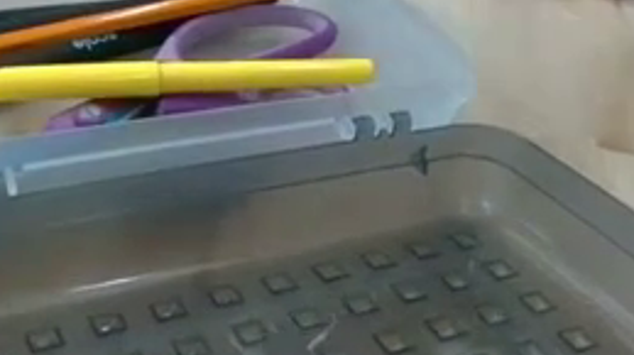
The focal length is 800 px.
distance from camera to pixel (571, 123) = 0.34 m.
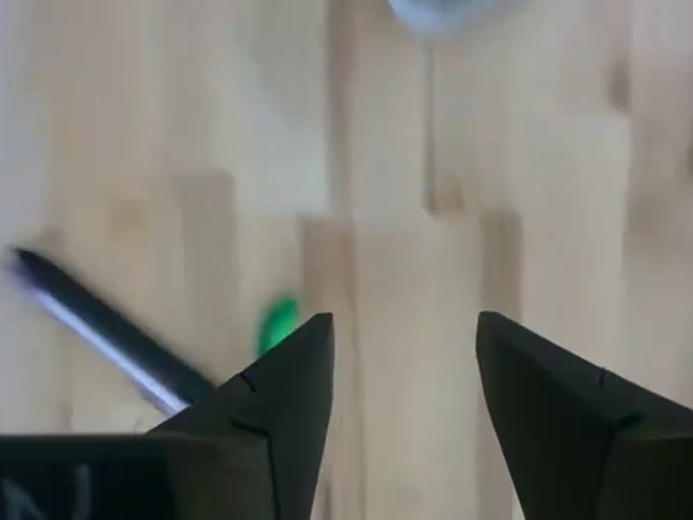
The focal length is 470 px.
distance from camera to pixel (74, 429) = 0.26 m.
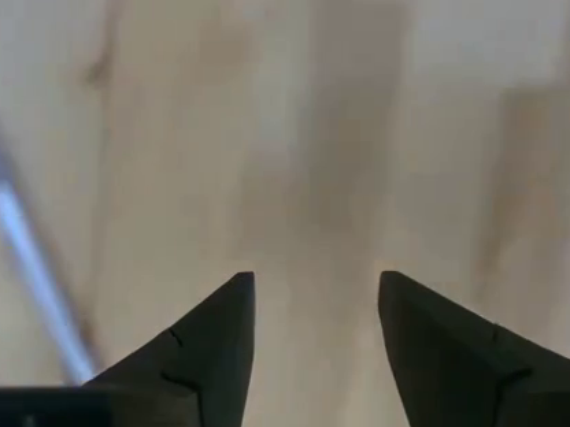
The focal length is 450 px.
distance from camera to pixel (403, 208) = 0.14 m.
